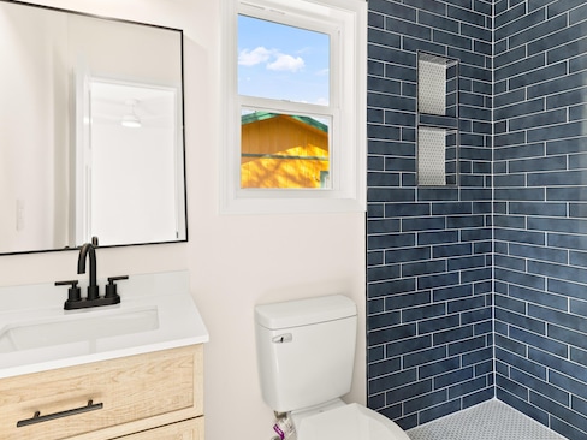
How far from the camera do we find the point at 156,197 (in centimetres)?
156

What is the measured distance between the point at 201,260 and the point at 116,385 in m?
0.63

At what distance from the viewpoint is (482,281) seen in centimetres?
237

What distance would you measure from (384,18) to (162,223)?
151 cm

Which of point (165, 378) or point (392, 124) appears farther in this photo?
point (392, 124)

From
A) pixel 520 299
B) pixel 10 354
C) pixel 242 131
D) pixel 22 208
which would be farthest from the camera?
pixel 520 299

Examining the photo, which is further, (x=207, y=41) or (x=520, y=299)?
(x=520, y=299)

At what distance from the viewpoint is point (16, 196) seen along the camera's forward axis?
138 centimetres

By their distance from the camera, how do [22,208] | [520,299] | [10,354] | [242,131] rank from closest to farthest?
[10,354]
[22,208]
[242,131]
[520,299]

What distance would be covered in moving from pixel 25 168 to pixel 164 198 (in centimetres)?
46

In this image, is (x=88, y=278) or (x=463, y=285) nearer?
(x=88, y=278)

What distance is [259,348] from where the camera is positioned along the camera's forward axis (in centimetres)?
171

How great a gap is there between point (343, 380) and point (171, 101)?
4.52 feet

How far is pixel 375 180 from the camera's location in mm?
1981

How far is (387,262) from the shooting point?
2.04 m

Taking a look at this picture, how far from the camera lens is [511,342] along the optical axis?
2.32m

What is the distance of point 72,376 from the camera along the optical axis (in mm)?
1046

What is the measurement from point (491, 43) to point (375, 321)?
1.83 metres

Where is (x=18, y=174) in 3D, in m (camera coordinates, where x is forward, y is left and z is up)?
(1.38, 0.95, 0.16)

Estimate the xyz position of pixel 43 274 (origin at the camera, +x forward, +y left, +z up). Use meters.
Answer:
(1.43, 0.89, -0.19)

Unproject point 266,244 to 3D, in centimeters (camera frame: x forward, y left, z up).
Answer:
(178, 12, -11)

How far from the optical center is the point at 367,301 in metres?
2.01

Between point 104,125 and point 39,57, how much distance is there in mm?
298
